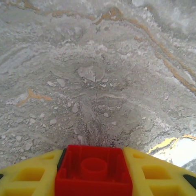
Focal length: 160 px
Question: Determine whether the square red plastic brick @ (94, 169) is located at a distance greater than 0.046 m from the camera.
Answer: Yes

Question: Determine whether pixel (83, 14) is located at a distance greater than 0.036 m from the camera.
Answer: Yes

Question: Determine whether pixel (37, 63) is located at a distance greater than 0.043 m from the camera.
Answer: Yes

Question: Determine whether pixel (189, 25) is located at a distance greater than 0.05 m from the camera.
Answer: Yes

